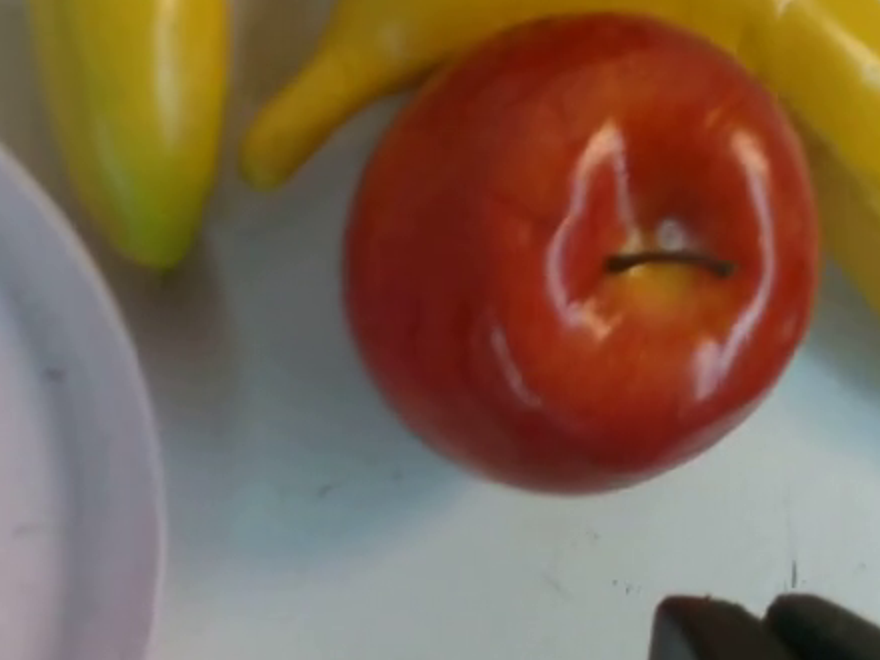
true width of the apple (metres): 0.076
